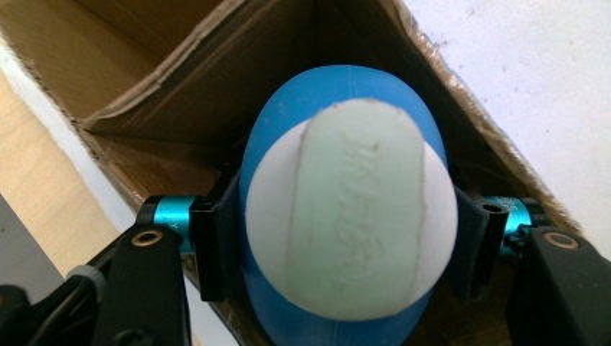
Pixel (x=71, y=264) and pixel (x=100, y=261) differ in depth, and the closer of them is pixel (x=100, y=261).
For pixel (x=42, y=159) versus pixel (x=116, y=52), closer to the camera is pixel (x=116, y=52).
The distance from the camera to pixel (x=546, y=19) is 9.4 inches.
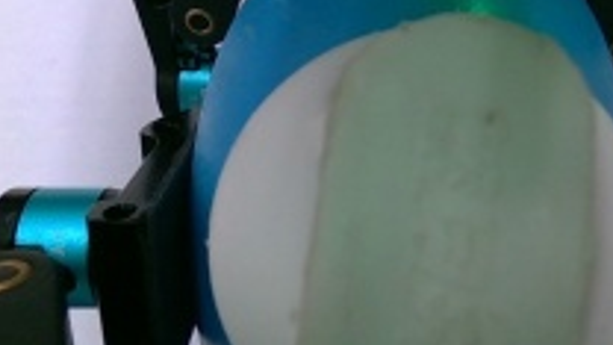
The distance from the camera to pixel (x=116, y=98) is 13.5 inches.
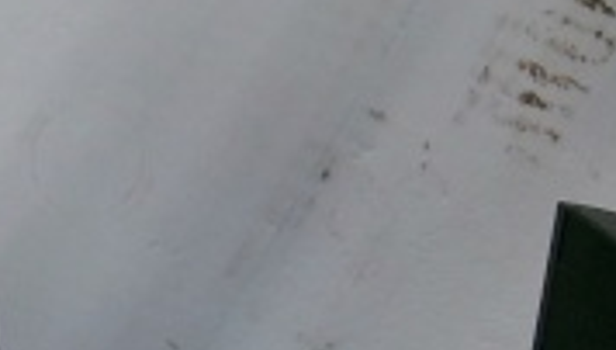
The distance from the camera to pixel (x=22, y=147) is 12.3 inches.
